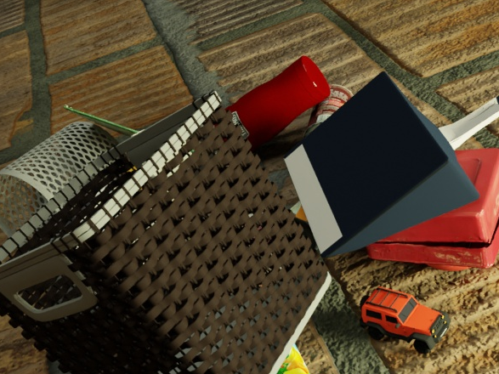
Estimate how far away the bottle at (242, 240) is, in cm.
106.8
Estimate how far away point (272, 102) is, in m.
1.236
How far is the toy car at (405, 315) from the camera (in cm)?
87.8
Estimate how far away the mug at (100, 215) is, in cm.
115.4
